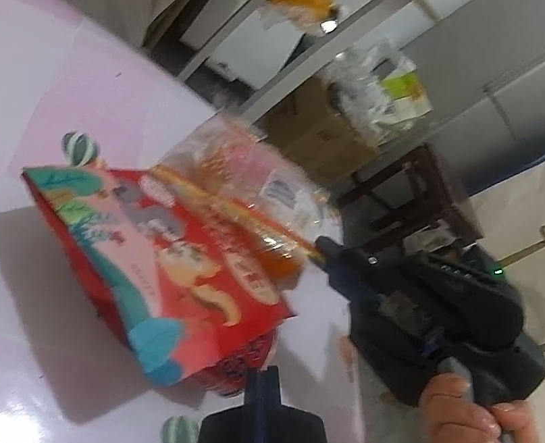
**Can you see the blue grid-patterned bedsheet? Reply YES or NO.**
NO.

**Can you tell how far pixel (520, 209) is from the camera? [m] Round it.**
1.6 m.

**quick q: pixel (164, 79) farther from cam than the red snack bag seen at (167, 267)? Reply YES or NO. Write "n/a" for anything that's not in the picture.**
YES.

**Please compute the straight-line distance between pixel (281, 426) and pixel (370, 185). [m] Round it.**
1.6 m.

